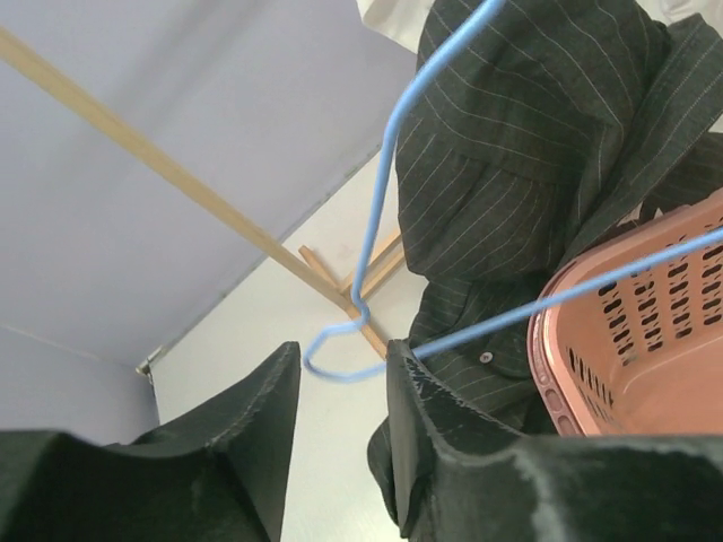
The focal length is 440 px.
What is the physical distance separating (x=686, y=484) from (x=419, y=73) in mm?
224

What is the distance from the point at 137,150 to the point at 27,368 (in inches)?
17.49

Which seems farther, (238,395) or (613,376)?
(613,376)

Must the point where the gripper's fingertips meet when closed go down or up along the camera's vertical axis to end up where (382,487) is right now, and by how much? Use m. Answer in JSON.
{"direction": "down", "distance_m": 0.131}

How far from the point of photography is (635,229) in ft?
0.825

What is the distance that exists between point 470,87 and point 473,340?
0.251 m

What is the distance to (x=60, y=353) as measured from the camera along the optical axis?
65.1cm

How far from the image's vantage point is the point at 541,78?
207mm

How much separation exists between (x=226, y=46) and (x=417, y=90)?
43.8cm

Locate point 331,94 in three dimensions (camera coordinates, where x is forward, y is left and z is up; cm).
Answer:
(64.2, 5.2, 26.5)

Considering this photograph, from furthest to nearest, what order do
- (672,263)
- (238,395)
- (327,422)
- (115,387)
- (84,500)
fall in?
(115,387), (327,422), (672,263), (238,395), (84,500)

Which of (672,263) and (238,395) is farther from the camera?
(672,263)

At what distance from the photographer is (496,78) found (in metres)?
0.202

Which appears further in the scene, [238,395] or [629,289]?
[629,289]

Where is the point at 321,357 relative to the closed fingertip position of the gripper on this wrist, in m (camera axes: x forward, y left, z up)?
(0.402, 0.049, -0.078)

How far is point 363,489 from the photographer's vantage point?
17.39 inches

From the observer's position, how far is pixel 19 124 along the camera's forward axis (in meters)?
0.502

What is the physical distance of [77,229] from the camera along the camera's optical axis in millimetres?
593

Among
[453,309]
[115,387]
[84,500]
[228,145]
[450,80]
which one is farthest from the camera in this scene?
[115,387]

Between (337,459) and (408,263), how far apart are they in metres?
0.242

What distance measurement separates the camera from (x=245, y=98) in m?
0.593

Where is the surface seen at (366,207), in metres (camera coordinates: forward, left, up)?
(0.639, 0.001, 0.098)

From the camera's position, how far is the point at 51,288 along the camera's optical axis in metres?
0.622

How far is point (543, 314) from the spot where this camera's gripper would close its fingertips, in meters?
0.150

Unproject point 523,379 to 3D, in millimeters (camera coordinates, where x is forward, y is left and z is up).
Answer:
(331, -118, -80)

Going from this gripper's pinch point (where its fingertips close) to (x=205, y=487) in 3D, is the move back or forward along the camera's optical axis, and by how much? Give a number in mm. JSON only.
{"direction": "back", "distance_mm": 90}

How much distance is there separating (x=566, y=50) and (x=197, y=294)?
670 millimetres
